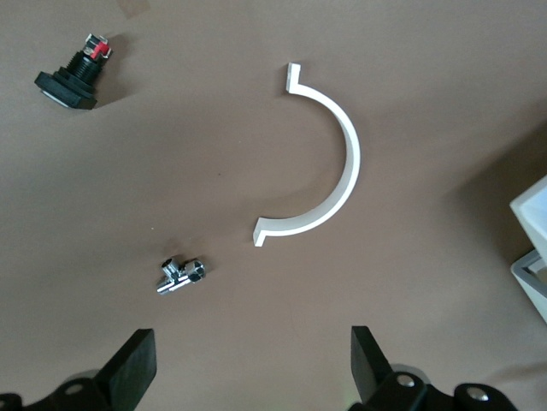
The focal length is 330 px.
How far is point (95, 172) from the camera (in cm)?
33.5
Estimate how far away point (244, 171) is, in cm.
35.4
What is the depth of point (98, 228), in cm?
36.3
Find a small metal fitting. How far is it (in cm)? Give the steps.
Position in the image: (191, 271)
Edge pixels: (172, 257), (183, 285)
Size in pixels = √((183 - 172)² + (285 - 257)²) = 30 px
Real size ≈ 3.7 cm
Distance = focal length × real size / size in pixels = 330 × 3.7 / 30 = 40.7 cm
